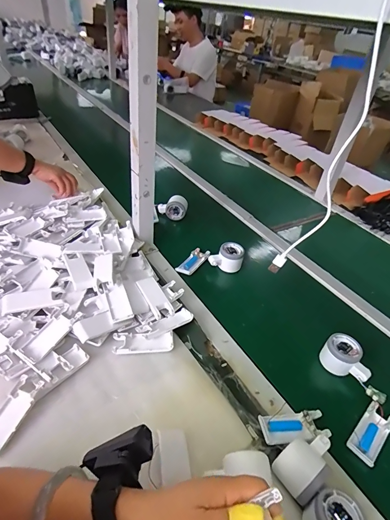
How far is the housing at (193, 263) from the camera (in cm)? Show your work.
Edges: (208, 250), (184, 274)
Real size: about 8.2 cm
Size in pixels = sqrt((208 - 184)^2 + (274 - 250)^2) = 34 px
Focal length: about 310 px
Distance = focal length * real size / size in pixels = 310 * 8.2 / 34 = 74.8 cm
